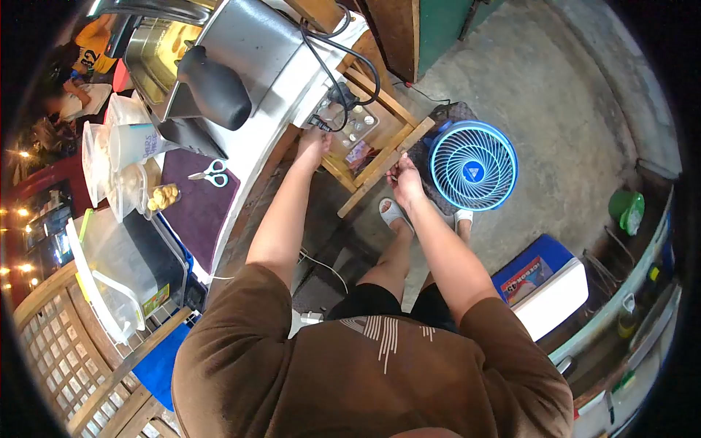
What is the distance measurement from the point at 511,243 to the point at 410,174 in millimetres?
1100

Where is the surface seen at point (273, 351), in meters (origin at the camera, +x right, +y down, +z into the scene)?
(-0.072, 0.118, 0.186)

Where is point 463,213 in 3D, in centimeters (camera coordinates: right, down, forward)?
(59.0, -8.5, 104.1)

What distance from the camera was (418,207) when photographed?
41.7 centimetres

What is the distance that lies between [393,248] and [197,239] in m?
0.784

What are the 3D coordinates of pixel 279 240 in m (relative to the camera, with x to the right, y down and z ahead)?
(-0.118, 0.017, 0.372)

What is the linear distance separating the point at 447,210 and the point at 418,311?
32.8 cm

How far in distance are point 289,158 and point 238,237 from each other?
0.795ft

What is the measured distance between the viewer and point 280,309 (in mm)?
269

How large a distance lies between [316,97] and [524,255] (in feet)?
5.115

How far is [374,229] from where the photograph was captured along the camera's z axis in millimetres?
1206

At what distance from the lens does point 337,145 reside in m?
0.571

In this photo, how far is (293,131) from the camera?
354 millimetres

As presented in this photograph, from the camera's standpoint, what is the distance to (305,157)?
407 millimetres

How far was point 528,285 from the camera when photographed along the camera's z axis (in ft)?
2.807

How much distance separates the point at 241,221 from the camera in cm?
46.7

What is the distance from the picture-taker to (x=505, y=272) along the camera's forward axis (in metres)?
1.142
